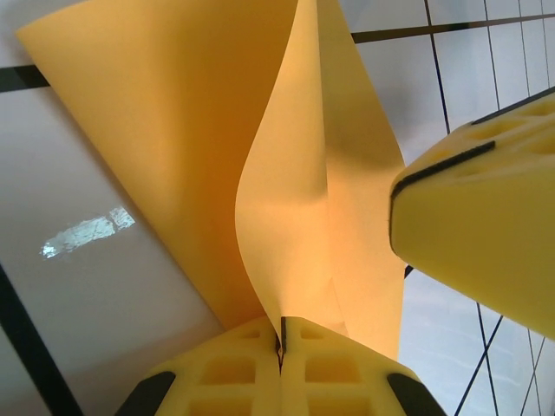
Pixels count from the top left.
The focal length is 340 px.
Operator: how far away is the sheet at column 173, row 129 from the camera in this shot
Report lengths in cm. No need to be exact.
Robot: 8
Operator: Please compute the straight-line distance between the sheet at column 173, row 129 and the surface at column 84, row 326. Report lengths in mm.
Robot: 45
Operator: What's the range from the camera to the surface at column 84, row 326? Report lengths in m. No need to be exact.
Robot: 0.07
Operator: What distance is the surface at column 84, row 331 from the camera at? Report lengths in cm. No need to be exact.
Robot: 7
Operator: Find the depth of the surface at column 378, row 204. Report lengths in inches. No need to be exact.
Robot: 5
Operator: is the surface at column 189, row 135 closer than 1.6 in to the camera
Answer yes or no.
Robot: no
